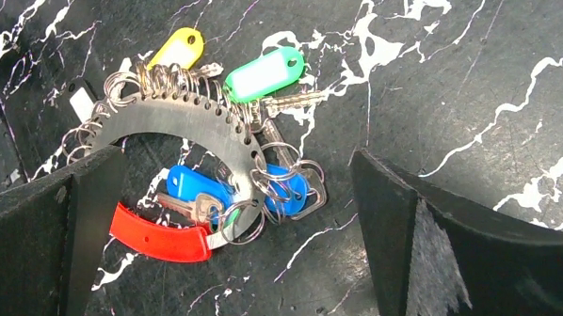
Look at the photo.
gripper lateral delta to the green key near column 274, row 71 - 0.018 m right
remaining gripper advance to the green key near column 274, row 71 - 0.074 m
